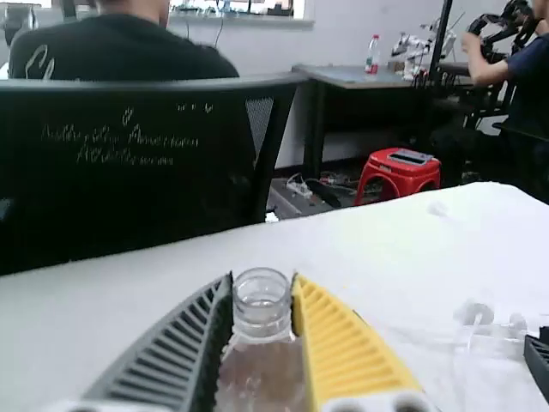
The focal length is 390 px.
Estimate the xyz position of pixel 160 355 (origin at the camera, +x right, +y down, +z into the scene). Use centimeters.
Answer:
(-2.4, 3.4, 8.8)

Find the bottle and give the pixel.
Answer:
[260, 311]

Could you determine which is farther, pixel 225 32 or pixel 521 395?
pixel 225 32

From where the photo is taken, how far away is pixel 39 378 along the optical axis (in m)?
0.28

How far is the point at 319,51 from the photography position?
191.9cm

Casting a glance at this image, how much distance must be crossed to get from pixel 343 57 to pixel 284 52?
1.095 feet

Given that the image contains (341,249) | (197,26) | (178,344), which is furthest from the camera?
(197,26)

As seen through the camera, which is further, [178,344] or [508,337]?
[508,337]

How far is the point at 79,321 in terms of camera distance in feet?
1.05

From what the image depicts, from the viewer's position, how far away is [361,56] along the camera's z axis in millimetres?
2024

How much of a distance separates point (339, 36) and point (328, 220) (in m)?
1.70

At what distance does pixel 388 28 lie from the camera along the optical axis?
2.00 metres

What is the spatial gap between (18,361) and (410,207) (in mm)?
456

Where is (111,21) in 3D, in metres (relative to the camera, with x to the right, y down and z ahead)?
(-0.217, -0.253, 0.547)

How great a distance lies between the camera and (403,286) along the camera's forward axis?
0.39 metres

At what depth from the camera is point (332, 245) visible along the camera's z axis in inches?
17.27

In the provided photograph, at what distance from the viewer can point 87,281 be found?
0.36 meters

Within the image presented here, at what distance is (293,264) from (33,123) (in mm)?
326
